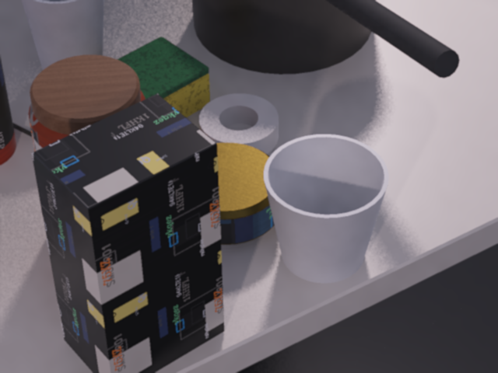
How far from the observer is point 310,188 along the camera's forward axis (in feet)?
2.98

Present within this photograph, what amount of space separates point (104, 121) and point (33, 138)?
4.11 inches

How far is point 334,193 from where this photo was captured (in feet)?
2.98

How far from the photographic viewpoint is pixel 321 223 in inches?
32.60

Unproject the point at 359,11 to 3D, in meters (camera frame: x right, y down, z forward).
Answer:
(0.087, -0.138, 0.963)

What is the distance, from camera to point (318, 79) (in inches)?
41.83

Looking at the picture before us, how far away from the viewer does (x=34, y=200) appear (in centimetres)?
95.3

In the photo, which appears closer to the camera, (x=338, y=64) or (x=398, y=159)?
(x=398, y=159)

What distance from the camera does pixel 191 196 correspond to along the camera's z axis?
748 mm

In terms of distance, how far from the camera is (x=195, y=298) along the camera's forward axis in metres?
0.81

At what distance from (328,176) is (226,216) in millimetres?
82

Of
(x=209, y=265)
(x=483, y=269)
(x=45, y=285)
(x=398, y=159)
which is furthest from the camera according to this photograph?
(x=483, y=269)

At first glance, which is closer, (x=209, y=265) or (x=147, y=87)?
(x=209, y=265)

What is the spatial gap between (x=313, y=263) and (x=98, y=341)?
17.0 cm

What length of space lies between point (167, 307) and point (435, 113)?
0.34 meters

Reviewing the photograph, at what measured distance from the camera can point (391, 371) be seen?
194.6cm

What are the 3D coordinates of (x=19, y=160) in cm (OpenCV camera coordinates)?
(-18.5, -2.1, 98.9)
